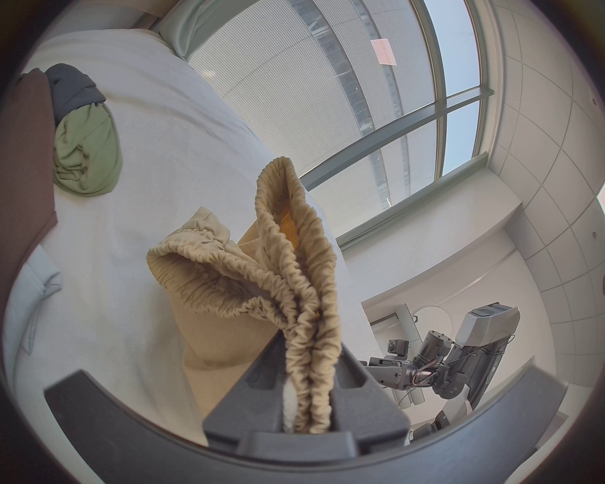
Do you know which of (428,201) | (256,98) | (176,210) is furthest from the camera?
(428,201)

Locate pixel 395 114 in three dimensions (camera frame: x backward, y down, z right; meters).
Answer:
(-1.107, -1.158, 0.845)

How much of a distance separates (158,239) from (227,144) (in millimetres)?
441

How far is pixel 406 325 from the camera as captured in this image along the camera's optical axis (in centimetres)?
176.9

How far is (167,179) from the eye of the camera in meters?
0.21

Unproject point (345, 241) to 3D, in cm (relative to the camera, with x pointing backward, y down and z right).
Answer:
(-206.7, -1.9, 56.3)

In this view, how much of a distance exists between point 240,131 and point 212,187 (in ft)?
1.73

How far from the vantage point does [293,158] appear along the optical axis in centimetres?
130.3

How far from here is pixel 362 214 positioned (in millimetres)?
1963

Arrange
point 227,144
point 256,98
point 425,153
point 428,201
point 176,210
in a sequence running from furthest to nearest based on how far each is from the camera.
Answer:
point 428,201 > point 425,153 > point 256,98 > point 227,144 > point 176,210

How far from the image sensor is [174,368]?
113mm

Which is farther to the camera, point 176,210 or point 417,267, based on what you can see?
point 417,267

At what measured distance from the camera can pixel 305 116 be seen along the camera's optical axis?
1037mm

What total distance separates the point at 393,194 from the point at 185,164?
6.969 feet

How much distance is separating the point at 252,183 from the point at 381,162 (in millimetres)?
1472

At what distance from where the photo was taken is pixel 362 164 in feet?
4.62

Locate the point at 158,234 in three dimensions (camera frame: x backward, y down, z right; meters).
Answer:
(-0.168, -0.011, -0.186)

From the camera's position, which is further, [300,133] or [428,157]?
[428,157]

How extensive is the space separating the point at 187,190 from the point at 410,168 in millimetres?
2101

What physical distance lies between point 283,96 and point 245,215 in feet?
3.46

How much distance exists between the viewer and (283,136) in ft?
3.70

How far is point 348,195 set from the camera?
1674 millimetres
